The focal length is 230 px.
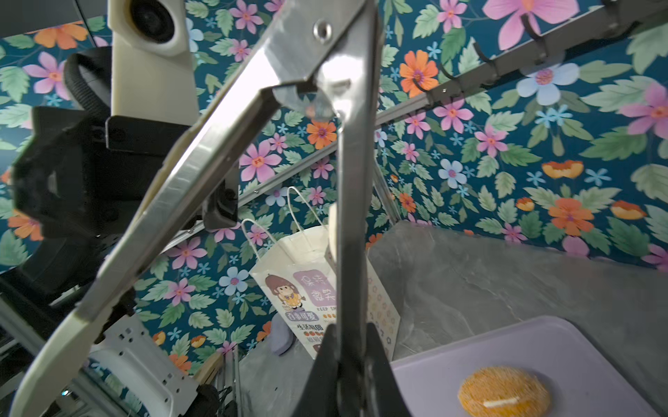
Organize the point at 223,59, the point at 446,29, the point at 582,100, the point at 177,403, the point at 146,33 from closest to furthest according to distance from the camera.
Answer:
the point at 146,33, the point at 582,100, the point at 177,403, the point at 446,29, the point at 223,59

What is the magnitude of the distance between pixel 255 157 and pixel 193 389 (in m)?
0.571

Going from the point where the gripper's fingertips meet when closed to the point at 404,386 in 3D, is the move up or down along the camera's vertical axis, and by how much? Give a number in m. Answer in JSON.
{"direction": "down", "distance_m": 0.262}

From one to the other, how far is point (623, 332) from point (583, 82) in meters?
0.362

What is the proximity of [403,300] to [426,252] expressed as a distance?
0.183m

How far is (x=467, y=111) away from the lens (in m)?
0.547

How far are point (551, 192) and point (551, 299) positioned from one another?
0.665 ft

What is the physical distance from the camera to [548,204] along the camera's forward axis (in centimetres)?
50.3

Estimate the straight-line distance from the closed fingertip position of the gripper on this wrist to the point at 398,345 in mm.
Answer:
479

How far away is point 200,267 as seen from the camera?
0.721 metres

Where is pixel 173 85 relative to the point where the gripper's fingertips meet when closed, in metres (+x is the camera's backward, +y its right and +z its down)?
(-0.062, -0.117, -0.123)

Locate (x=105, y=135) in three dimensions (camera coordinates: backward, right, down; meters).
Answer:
(-0.142, -0.149, -0.037)

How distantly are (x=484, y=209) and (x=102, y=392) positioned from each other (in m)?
1.115

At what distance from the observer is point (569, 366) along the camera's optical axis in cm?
33.8

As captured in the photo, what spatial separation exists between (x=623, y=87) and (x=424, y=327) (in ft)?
1.653

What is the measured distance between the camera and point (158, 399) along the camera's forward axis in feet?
1.298

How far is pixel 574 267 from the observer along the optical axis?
1.517 feet

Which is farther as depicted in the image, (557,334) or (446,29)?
(446,29)

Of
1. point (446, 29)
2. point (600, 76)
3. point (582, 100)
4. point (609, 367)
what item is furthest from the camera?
point (446, 29)

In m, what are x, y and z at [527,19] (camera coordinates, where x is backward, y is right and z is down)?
(-0.331, 0.250, -0.241)

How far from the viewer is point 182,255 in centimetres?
69.4

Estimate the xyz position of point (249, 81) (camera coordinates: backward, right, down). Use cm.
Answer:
(-5.8, -2.5, -2.8)

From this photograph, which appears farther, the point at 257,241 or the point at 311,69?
the point at 257,241

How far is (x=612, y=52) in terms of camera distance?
332 millimetres

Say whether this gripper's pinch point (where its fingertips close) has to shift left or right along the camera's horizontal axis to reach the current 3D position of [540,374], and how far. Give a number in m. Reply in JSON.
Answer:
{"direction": "right", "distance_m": 0.281}

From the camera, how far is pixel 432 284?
59.8 cm

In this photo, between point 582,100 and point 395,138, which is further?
point 395,138
